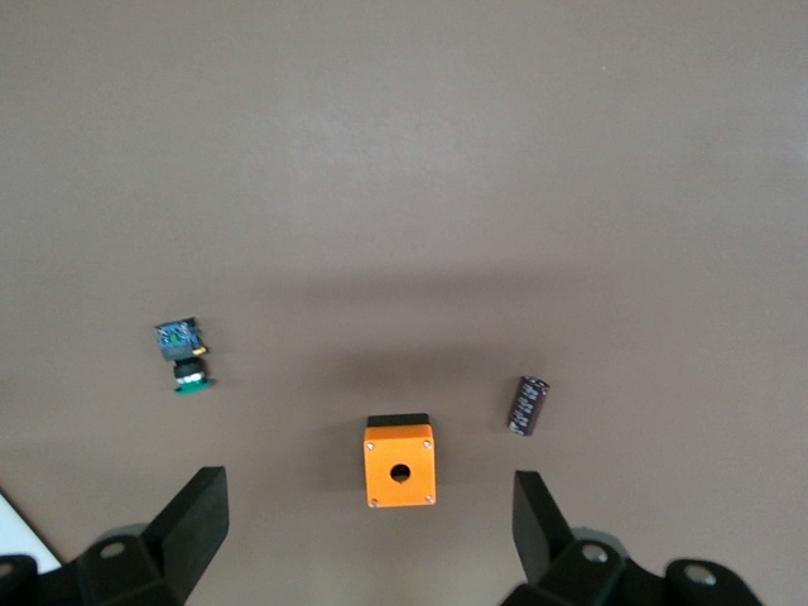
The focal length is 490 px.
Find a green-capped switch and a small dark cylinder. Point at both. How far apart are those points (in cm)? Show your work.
Green-capped switch: at (183, 355), depth ~ 51.2 cm
Small dark cylinder: at (529, 405), depth ~ 53.8 cm
Difference across the image ~ 37.5 cm
Depth difference = 53.8 - 51.2 = 2.6 cm
Total distance = sqrt(difference across the image**2 + depth difference**2) = sqrt(37.5**2 + 2.6**2) = 37.6 cm
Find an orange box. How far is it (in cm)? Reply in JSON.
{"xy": [398, 465], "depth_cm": 52.0}
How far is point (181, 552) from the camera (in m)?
0.120
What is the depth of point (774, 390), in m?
0.572
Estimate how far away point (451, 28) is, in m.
0.481
